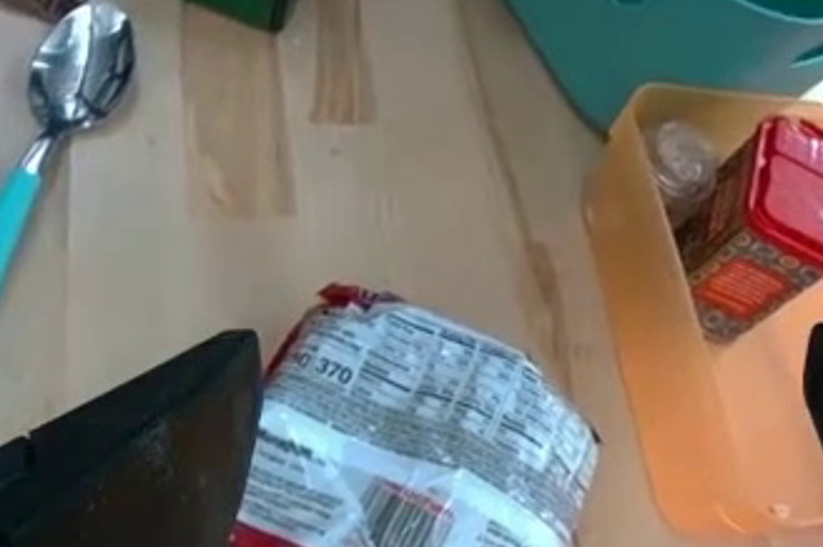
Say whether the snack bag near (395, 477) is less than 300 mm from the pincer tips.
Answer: yes
